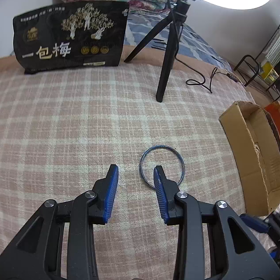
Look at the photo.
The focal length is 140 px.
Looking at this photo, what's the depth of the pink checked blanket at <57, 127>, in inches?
~7 in
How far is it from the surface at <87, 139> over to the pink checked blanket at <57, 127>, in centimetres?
~5 cm
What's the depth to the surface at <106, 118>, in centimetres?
~21 cm
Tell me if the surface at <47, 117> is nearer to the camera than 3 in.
No
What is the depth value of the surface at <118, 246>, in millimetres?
~134 mm
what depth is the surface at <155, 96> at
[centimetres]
~26 cm
